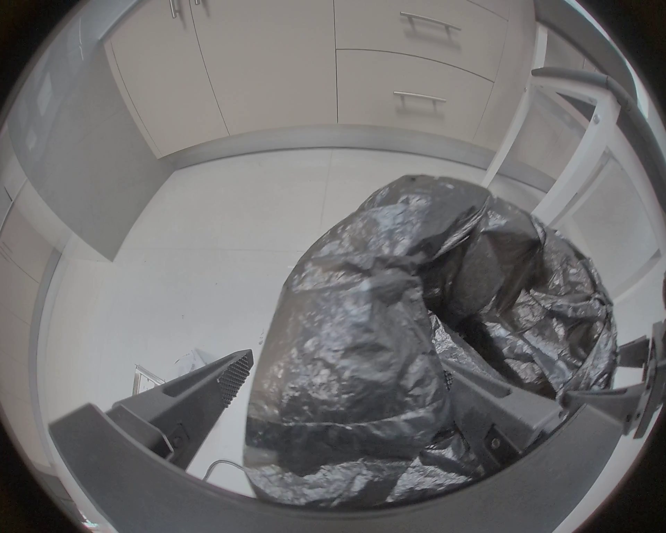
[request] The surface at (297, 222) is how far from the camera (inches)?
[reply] 16.3
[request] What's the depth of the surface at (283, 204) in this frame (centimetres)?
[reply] 44.7
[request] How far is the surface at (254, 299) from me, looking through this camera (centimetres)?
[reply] 32.4
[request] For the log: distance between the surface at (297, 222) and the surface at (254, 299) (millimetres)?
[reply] 201
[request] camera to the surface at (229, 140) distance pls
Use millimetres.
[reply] 542
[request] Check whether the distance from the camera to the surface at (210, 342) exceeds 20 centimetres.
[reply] Yes.
